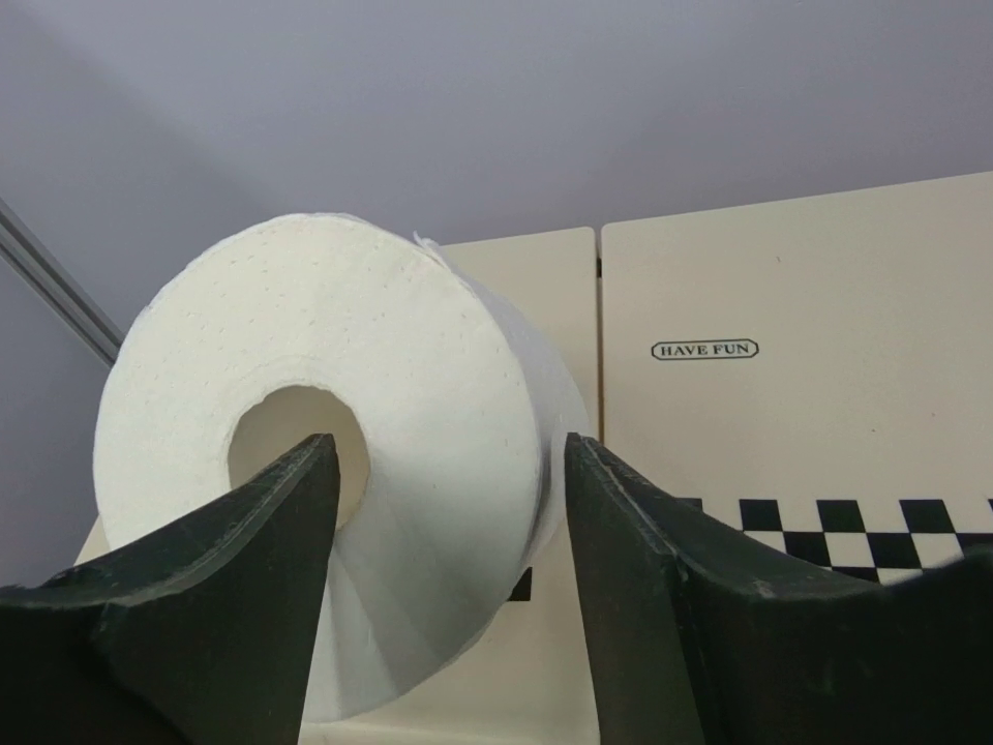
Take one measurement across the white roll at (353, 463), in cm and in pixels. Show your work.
True size ≈ 10.1 cm
Opposite edges: (161, 291), (505, 599)
Size in pixels = √((505 − 161)² + (599 − 291)²) = 462 px
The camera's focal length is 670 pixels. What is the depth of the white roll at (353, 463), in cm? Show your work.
Depth = focal length × true size / size in pixels = 670 × 10.1 / 462 = 14.6 cm
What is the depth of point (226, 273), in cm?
14.6
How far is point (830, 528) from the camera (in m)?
0.217
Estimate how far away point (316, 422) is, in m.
0.149
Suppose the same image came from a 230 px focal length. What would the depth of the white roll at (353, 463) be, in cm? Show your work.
Depth = focal length × true size / size in pixels = 230 × 10.1 / 462 = 5.0 cm
